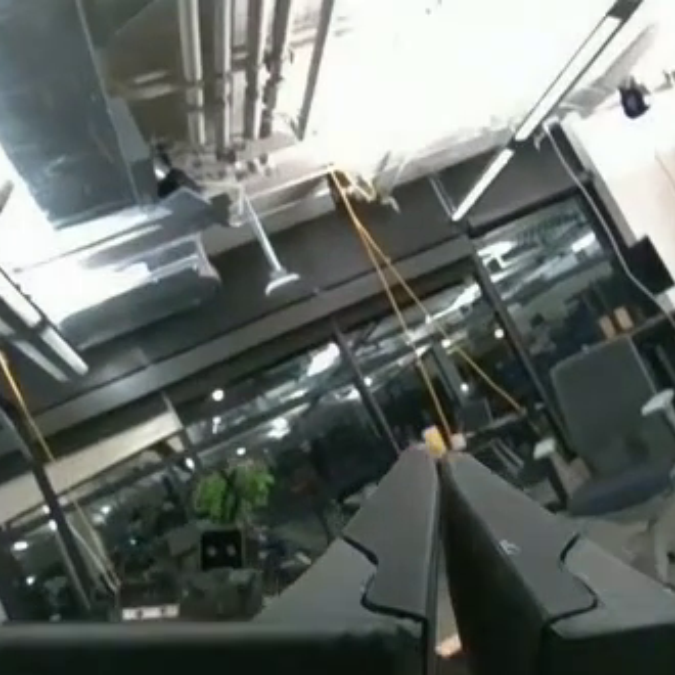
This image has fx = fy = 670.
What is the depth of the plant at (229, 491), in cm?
211.1
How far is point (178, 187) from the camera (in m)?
3.35
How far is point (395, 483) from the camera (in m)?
0.09
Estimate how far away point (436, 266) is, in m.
4.91
